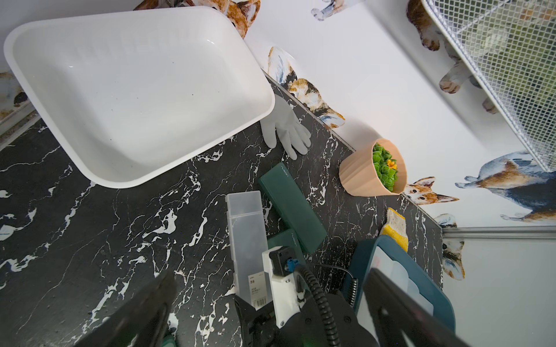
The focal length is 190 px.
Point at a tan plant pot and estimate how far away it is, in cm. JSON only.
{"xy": [362, 183], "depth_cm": 48.1}
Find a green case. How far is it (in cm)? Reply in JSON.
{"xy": [276, 182], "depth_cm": 42.9}
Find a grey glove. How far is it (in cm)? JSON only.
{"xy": [281, 122], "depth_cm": 47.5}
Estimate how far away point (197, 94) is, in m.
0.415
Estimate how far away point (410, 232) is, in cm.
65.5
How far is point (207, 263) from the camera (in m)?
0.349
